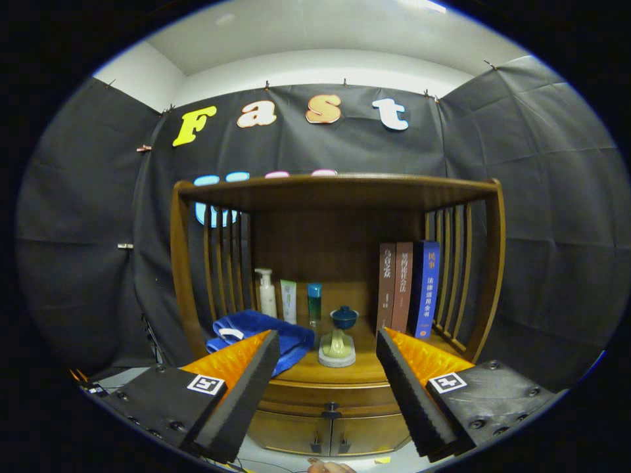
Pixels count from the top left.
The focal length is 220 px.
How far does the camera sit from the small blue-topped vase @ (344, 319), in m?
About 0.495 m.
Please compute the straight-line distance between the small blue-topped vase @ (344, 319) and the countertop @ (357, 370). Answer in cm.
Best guess: 18.4 cm.
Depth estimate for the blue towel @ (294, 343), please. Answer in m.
The camera is 0.366 m from the blue towel @ (294, 343).
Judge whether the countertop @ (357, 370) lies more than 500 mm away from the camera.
No
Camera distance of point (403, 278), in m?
0.433 m from the camera.
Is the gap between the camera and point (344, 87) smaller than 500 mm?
No
